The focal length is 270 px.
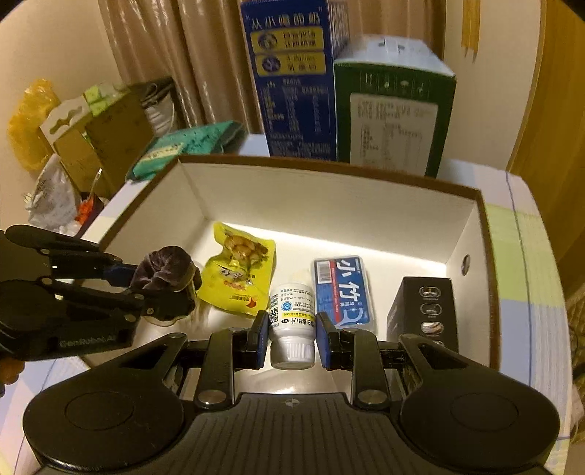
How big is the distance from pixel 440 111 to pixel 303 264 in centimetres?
23.2

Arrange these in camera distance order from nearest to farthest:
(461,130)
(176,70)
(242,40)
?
1. (461,130)
2. (242,40)
3. (176,70)

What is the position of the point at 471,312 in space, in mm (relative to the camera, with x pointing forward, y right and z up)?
(182, 146, -49)

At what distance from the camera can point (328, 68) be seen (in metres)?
0.24

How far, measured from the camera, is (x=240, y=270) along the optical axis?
0.990 ft

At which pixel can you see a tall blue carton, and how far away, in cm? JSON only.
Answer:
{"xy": [292, 73], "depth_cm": 25.0}

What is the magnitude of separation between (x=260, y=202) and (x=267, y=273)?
8.5 centimetres

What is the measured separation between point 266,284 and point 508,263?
0.32 meters

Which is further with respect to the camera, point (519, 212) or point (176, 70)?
point (176, 70)

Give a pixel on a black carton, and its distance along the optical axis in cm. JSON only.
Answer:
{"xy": [424, 310], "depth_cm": 18.5}

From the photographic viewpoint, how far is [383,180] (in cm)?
23.8

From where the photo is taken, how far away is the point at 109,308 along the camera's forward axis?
12.6 centimetres

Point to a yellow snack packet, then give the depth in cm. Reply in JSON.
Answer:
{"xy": [239, 277], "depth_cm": 29.9}

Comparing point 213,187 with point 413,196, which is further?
point 213,187

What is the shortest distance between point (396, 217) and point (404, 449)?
10.01 inches

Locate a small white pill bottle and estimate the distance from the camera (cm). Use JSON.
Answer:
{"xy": [292, 316], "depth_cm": 13.3}

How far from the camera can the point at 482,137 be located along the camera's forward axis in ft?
1.68

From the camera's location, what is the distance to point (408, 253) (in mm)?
302

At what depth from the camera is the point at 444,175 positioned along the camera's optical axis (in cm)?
39.8

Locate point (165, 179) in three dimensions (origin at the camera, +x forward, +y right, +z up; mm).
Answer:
(295, -151, 88)

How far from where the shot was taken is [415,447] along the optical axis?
0.04m

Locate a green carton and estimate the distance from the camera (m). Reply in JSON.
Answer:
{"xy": [395, 102], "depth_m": 0.235}
